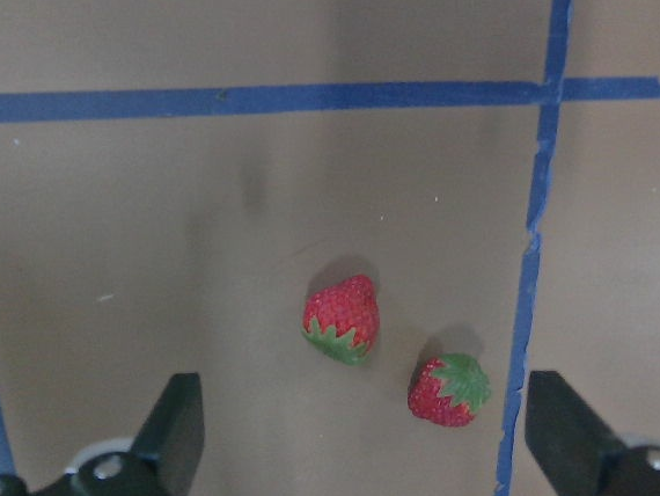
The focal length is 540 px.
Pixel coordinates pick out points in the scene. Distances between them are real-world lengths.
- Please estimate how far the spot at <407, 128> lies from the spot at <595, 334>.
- 6.0 inches
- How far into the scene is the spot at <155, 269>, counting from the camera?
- 8.5 inches
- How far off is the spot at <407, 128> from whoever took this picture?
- 8.8 inches
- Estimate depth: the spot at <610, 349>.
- 11.3 inches
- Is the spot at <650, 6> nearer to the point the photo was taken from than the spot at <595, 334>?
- yes
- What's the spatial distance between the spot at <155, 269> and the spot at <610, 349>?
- 9.2 inches
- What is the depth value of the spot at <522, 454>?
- 11.5 inches
